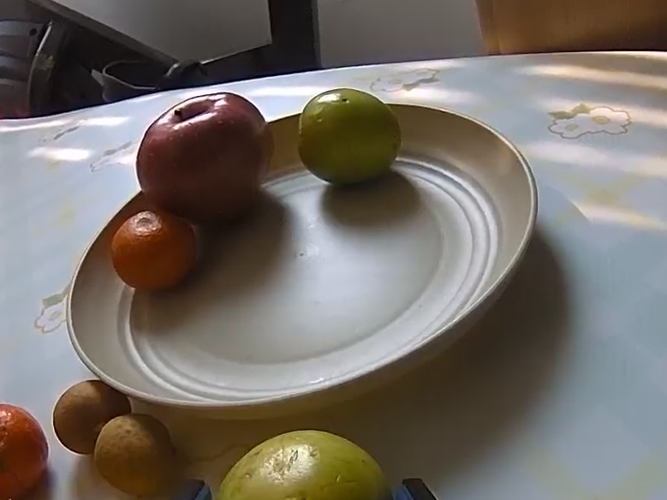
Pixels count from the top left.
- Turn the photo upside down with a half-turn. Is the green lime then to the left or right of the mandarin near (154, 249)?
= left
- Told to pick the object farther right in the photo, which should the robot choose: the mandarin near (154, 249) or the green lime?
= the green lime
- Trimming the picture strip by strip from its top, does the red apple survive longer than the mandarin near (154, 249)?
= no
